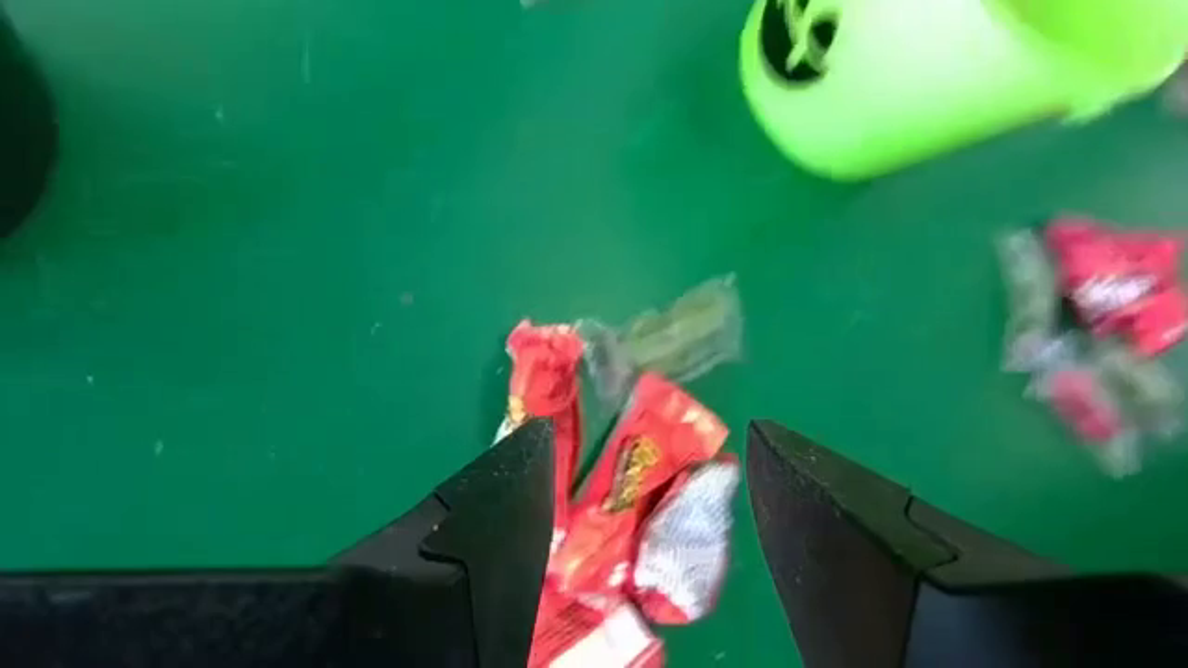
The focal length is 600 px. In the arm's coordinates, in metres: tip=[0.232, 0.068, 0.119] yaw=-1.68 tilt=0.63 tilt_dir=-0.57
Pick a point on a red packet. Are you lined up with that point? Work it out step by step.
Red packet: pixel (671, 435)
Where the gripper would land if lowered vertically: (524, 456)
Offset right in the picture ≈ 0.052 m
Offset up in the picture ≈ 0.008 m
Picture right, in the arm's axes = (cos(yaw), sin(yaw)) = (cos(-1.68), sin(-1.68)) = (-0.109, -0.994)
Picture up, in the arm's axes = (-sin(yaw), cos(yaw)) = (0.994, -0.109)
Move = offset right · picture right + offset up · picture up = 0.052 · (-0.109, -0.994) + 0.008 · (0.994, -0.109) = (0.002, -0.053) m
Target = tip + move = (0.232, 0.068) + (0.002, -0.053) = (0.234, 0.015) m
Distance to move = √(0.002² + (-0.053)²) = 0.053 m
Lined up (within 0.02 m)? 0.053 ≥ 0.02, so no
